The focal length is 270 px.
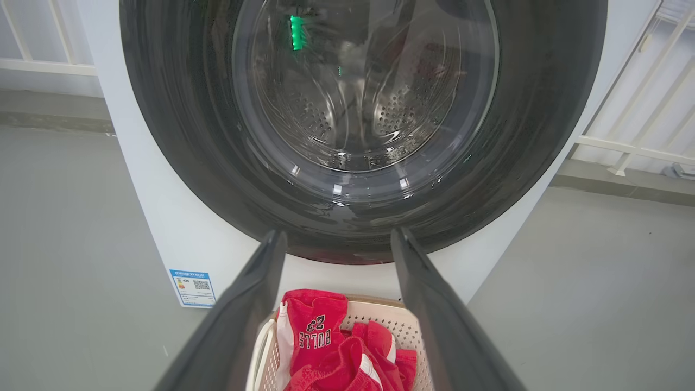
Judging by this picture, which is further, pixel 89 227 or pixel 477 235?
pixel 89 227

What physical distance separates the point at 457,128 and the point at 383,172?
0.394ft

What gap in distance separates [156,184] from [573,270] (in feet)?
3.887

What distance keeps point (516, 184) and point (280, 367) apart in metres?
0.434

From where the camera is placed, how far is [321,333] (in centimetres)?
45.1

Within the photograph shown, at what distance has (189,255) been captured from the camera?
17.28 inches

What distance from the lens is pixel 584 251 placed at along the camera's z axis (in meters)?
0.978

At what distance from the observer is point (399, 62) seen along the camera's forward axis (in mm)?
330

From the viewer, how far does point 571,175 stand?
4.531ft

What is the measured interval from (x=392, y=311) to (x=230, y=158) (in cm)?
37.4

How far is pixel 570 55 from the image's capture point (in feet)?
0.863

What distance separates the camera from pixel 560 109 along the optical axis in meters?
0.295

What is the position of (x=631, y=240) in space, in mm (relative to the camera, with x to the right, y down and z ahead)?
(1283, 155, 1125)

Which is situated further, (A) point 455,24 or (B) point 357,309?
(B) point 357,309

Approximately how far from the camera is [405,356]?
18.65 inches

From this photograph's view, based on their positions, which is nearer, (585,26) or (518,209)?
(585,26)

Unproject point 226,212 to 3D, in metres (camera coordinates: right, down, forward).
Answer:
(-0.163, 0.007, 0.356)
